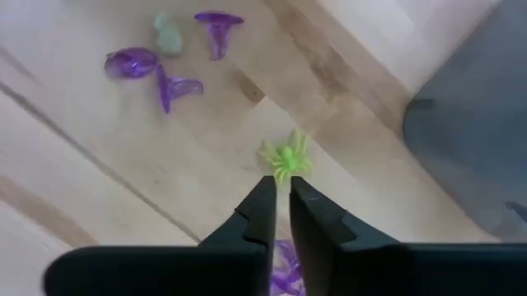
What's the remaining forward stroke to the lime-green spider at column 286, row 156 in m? around 0.044 metres
